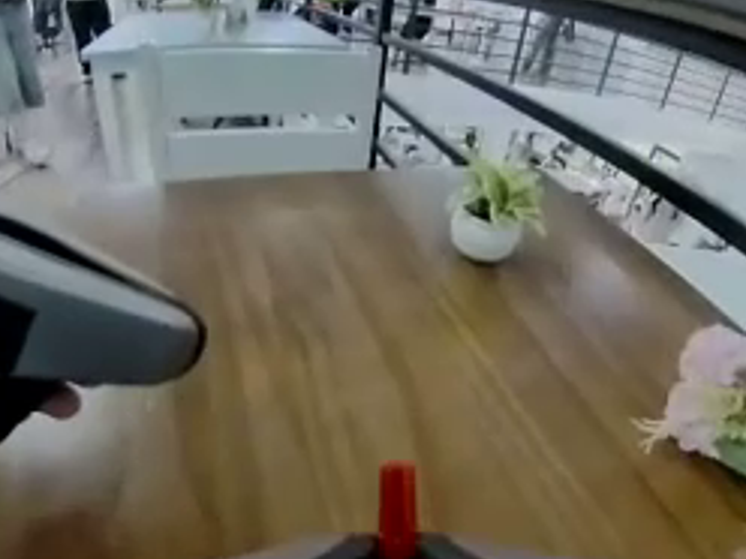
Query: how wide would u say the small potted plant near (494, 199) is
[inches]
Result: roughly 2.8 inches
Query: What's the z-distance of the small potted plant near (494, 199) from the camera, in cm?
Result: 36.3 centimetres, roughly.
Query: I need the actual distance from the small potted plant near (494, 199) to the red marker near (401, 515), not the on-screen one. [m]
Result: 0.303 metres or so.
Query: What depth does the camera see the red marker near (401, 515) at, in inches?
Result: I'd say 4.3 inches.
